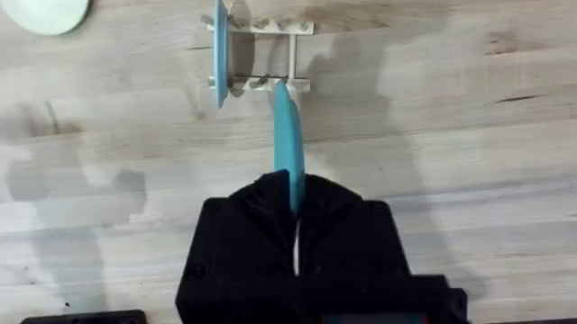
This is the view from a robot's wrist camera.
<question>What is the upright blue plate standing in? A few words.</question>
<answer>A small white rack</answer>
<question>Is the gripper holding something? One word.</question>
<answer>Yes</answer>
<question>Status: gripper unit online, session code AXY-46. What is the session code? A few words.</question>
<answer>AXY-46</answer>
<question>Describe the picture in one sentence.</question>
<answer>A black gripper holds a thin blue item edge-on above a light wood-grain surface, near a small white rack with a blue plate standing in it and a pale round item in the corner.</answer>
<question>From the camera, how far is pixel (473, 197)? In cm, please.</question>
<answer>45.4 cm</answer>
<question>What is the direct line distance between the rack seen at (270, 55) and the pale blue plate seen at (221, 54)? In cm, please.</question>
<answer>11.8 cm</answer>
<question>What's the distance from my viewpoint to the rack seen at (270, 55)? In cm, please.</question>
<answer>41.1 cm</answer>
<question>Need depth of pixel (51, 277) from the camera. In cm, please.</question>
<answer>50.8 cm</answer>
